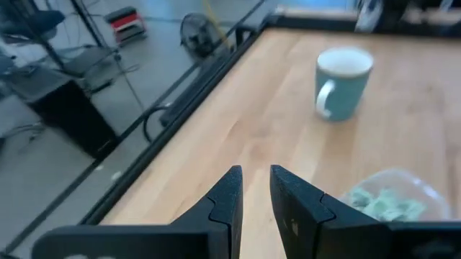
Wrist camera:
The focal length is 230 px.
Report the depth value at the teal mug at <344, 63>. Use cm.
39.5cm from the camera.
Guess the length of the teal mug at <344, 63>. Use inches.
It measures roughly 5.3in.
